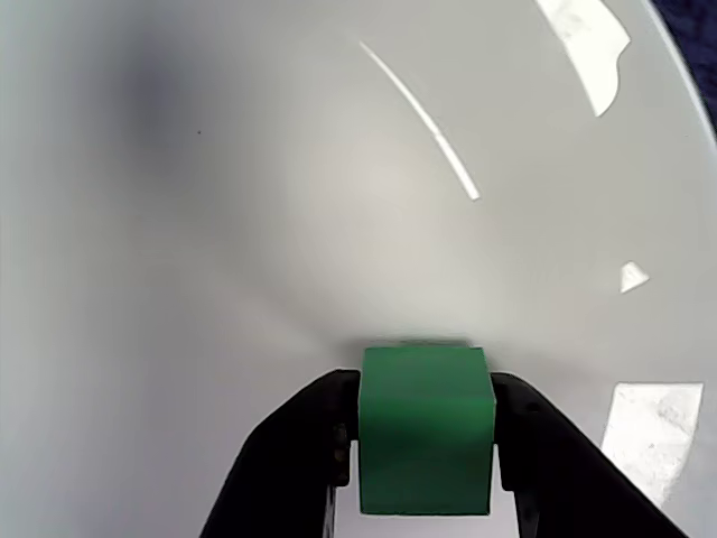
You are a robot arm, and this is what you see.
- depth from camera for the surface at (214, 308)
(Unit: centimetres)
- around 12 cm
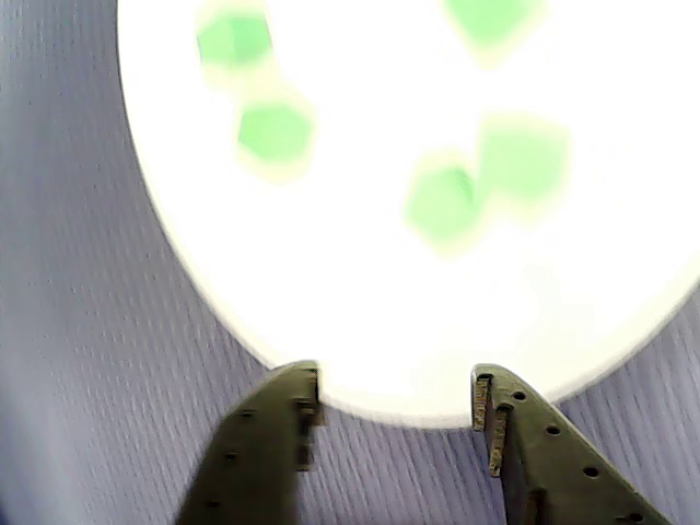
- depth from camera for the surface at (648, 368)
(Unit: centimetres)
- around 18 cm
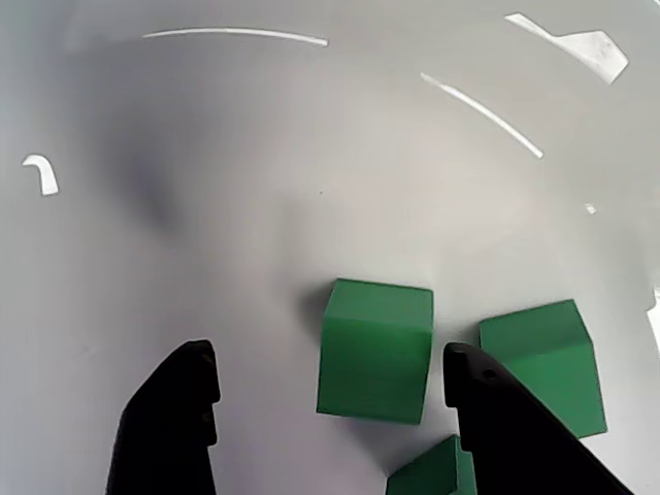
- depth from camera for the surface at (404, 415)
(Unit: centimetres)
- around 11 cm
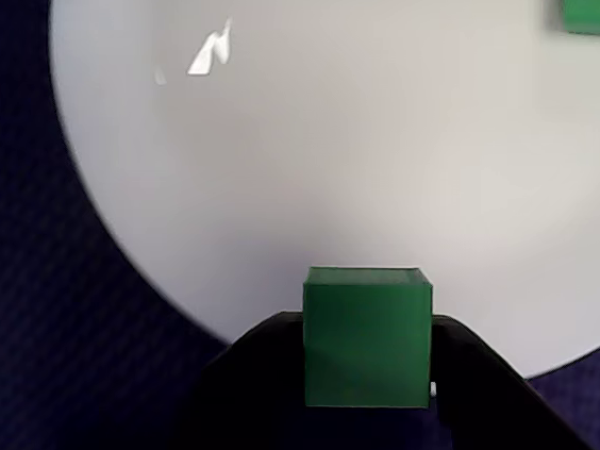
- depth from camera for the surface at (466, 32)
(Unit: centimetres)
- around 18 cm
